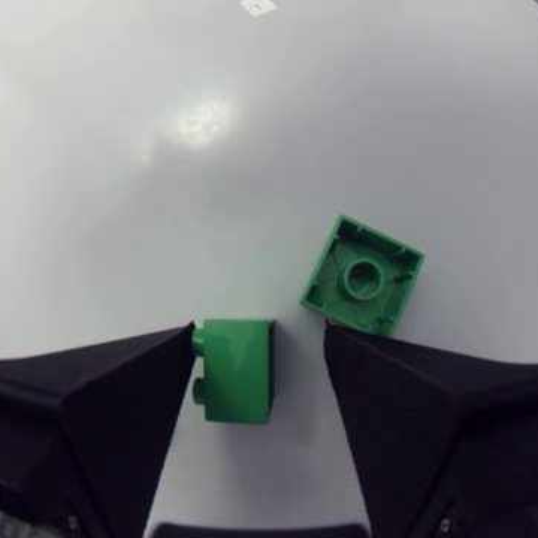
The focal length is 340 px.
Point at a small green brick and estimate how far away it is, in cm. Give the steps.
Position in the image: (238, 371)
Endpoints: (202, 372), (274, 372)
Span in pixels = 274 - 202 = 72 px
True span ≈ 2.2 cm
Depth = focal length · true span / span in pixels = 340 · 2.2 / 72 = 10.4 cm
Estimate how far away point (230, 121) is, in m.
0.14
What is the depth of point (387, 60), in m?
0.14
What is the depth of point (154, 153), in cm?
14.5
